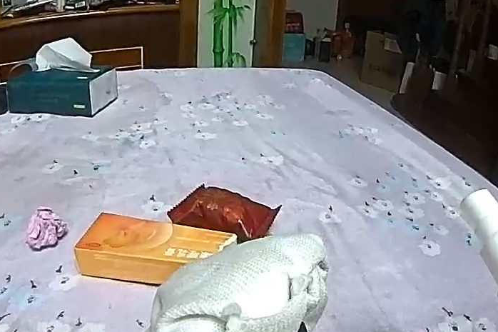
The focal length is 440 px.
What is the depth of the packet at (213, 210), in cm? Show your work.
True span ≈ 7.1 cm
Edge pixels: (180, 201), (271, 226)
Span in pixels = √((271 - 180)² + (226 - 201)²) = 94 px
Depth = focal length · true span / span in pixels = 440 · 7.1 / 94 = 33.2 cm
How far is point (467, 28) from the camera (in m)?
2.85
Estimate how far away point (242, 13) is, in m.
1.26
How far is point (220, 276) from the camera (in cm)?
10.9
